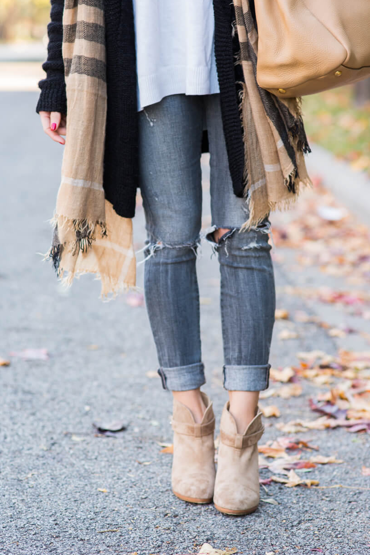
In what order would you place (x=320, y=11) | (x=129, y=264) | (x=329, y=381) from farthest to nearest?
1. (x=329, y=381)
2. (x=129, y=264)
3. (x=320, y=11)

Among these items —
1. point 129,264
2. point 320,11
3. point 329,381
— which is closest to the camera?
point 320,11

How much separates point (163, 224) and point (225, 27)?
562mm

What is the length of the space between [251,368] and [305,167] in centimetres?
55

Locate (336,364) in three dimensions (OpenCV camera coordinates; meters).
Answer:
(0.61, 0.35, 5.75)

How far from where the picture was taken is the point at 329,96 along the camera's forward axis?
26371mm

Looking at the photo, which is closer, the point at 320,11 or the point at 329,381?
the point at 320,11

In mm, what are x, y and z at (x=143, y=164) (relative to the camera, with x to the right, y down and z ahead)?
(-106, -290, 3656)

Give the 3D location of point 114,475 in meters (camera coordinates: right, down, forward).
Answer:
(-0.20, 0.56, 4.04)

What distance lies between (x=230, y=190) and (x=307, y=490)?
0.89 metres

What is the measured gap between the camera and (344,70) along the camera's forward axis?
3.22 meters

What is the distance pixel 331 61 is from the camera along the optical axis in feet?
10.3

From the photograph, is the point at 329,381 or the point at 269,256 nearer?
the point at 269,256

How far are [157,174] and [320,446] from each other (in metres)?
1.27

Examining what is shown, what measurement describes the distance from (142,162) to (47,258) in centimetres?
43

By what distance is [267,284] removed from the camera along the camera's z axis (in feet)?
12.3

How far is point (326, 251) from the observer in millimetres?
9395

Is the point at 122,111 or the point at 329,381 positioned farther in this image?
the point at 329,381

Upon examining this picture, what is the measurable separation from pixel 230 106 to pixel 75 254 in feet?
2.19

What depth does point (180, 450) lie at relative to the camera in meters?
3.83

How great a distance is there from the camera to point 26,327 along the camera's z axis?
646 cm

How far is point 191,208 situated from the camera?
12.1 ft

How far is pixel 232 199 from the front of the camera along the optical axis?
3635 mm
